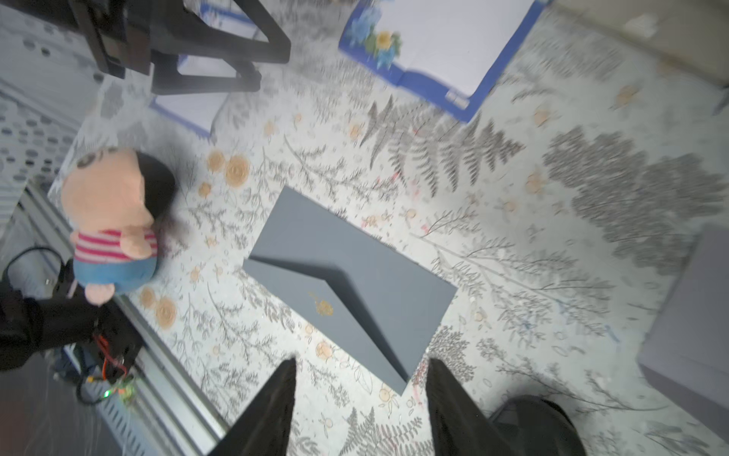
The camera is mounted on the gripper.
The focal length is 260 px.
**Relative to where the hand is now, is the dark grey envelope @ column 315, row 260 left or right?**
left

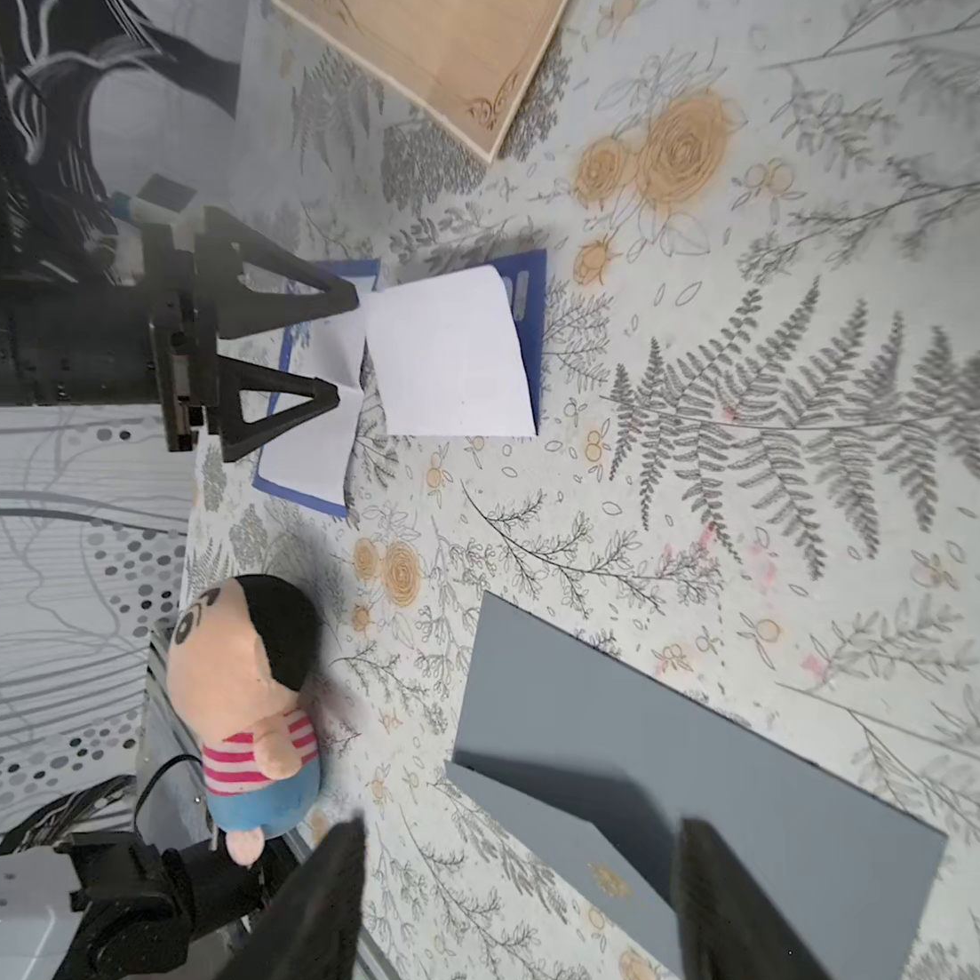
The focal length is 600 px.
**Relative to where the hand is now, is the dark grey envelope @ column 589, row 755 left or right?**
right

